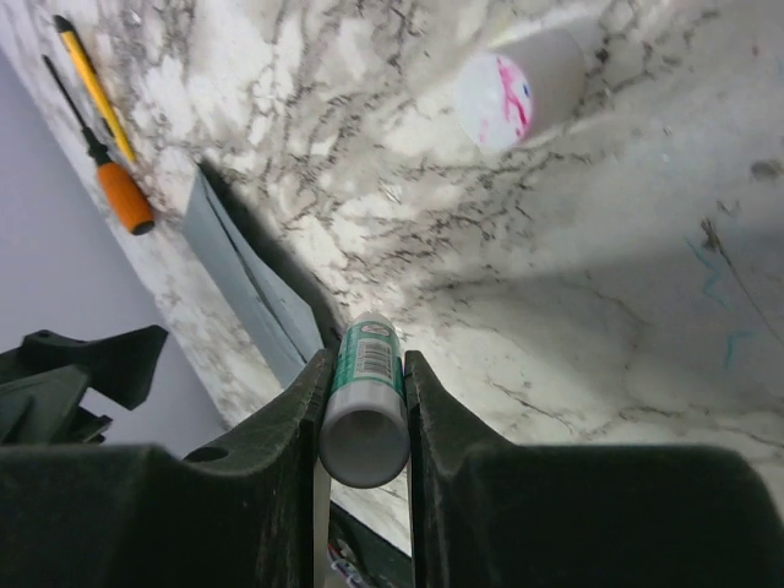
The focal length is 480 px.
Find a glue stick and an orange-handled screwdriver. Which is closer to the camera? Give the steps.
Glue stick: pixel (363, 441), depth ~ 10.5 cm
Orange-handled screwdriver: pixel (126, 199), depth ~ 40.9 cm
Compare the depths: 10.5 < 40.9
Closer: glue stick
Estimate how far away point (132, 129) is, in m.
0.351
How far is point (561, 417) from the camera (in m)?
0.160
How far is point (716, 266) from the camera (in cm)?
10.0
